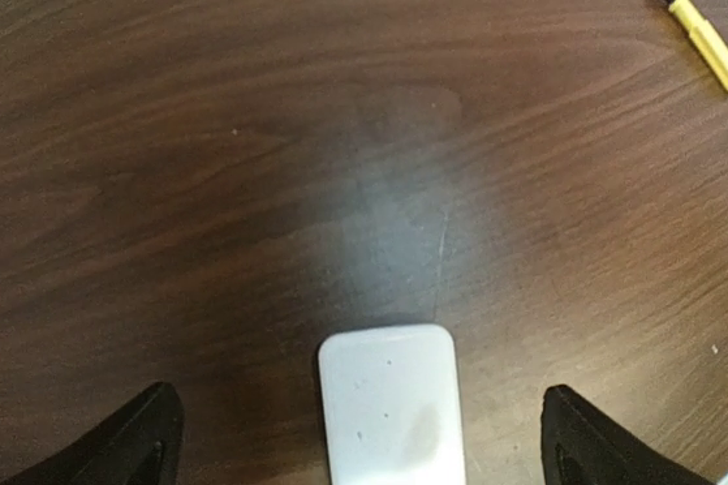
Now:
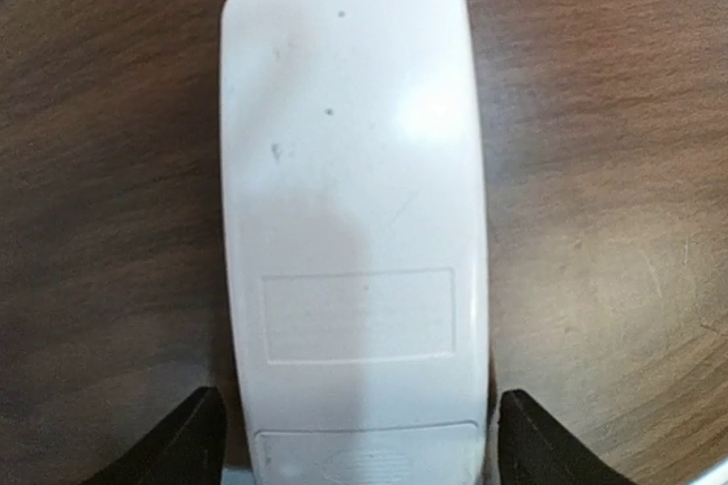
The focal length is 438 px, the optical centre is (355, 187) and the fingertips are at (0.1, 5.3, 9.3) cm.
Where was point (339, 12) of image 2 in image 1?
[388, 361]
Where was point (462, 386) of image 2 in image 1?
out of view
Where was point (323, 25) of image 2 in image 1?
[380, 369]
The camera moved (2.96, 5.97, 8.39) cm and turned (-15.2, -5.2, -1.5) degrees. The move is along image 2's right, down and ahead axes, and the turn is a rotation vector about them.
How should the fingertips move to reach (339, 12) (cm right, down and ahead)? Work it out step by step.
Same point in image 1: (388, 361)
Lens distortion: too large to triangulate
Depth ≈ 8.6 cm
Right of the camera ≈ -0.3 cm
Down from the camera ≈ -3.6 cm
From the fingertips = (right, down, depth) − fingertips = (-0.3, -3.6, 8.6) − (0.1, 5.3, 9.3) = (-0.4, -8.9, -0.7) cm
Between the fingers? no
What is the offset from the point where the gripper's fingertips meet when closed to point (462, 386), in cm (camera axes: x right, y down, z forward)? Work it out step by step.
Same point in image 1: out of view, so can't triangulate
Depth ≈ 8.2 cm
Right of the camera ≈ 2.2 cm
Down from the camera ≈ 4.1 cm
From the fingertips = (right, down, depth) − fingertips = (2.2, 4.1, 8.2) − (0.1, 5.3, 9.3) = (2.1, -1.2, -1.1) cm
Between the fingers? maybe
